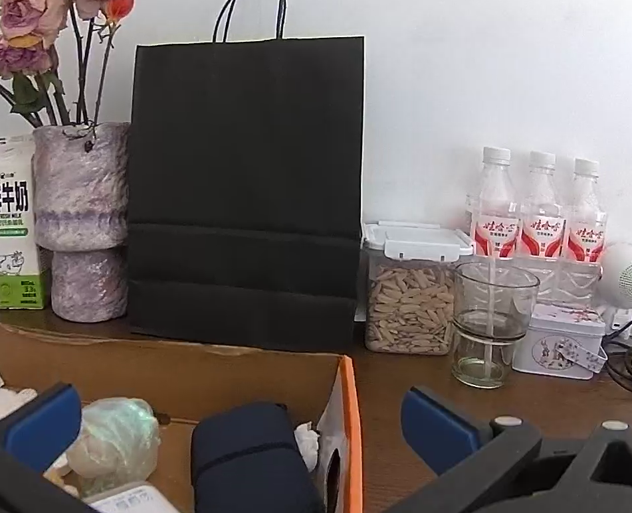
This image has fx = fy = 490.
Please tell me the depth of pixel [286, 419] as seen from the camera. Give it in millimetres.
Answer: around 334 millimetres
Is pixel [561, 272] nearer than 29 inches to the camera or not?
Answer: yep
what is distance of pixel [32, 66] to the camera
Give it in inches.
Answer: around 16.9 inches
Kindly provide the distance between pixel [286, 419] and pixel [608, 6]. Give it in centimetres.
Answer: around 64.2 centimetres
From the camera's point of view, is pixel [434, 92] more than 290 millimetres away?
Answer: yep
